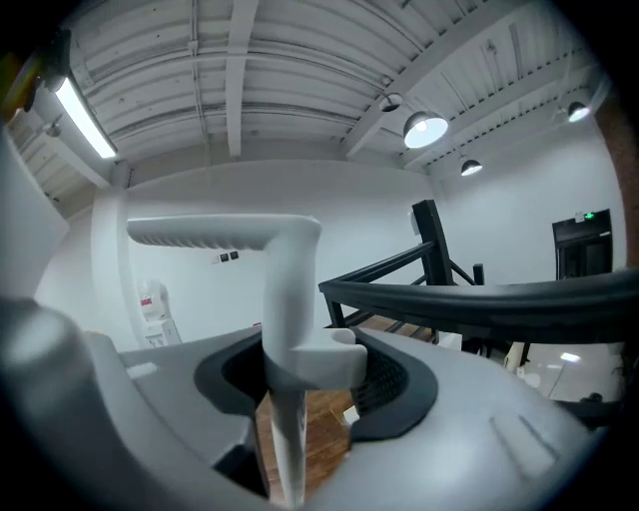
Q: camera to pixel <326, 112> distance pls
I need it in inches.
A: 67.3
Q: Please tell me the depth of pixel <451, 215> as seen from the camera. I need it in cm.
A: 379.7
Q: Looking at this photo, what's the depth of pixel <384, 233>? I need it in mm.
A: 2720
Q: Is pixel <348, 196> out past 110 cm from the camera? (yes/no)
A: yes
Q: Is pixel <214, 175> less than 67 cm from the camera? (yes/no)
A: no
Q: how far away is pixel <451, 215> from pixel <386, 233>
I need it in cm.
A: 327.0
